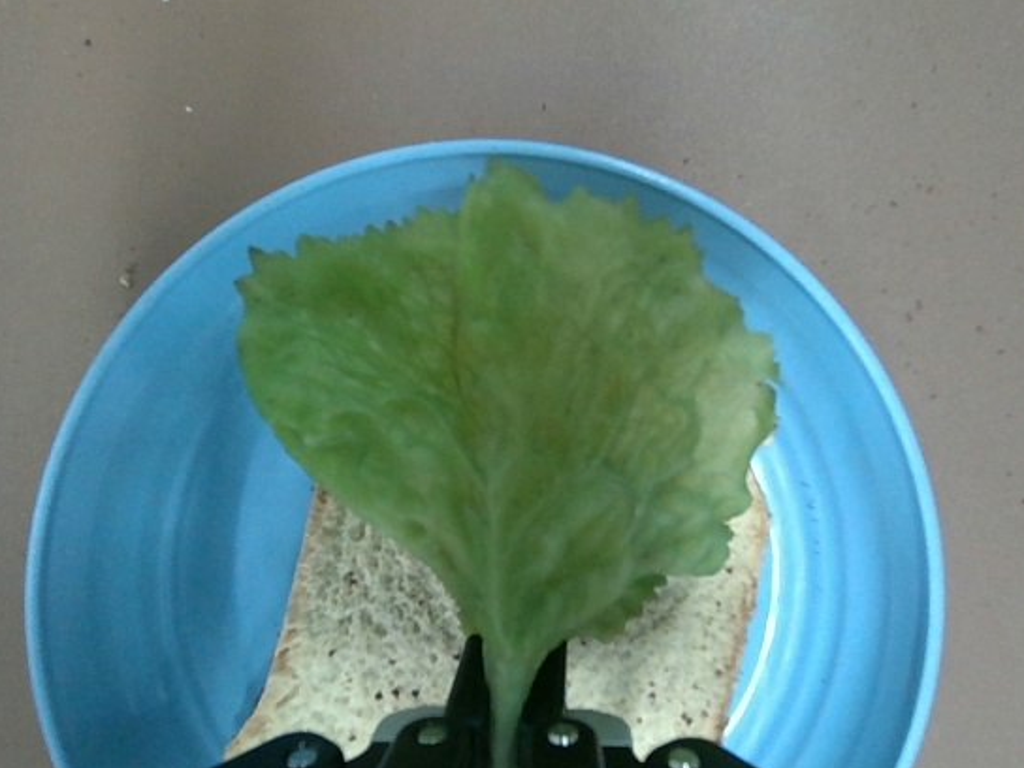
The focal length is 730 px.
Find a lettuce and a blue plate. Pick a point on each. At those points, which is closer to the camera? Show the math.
Lettuce: at (518, 379), depth ≈ 13.9 cm
Blue plate: at (172, 509), depth ≈ 16.9 cm
Compare the depths: 13.9 < 16.9
Closer to the camera: lettuce
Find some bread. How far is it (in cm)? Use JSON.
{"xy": [368, 650], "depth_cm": 16.3}
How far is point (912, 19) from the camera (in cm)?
18.8
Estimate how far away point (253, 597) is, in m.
0.174
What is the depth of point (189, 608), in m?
0.172
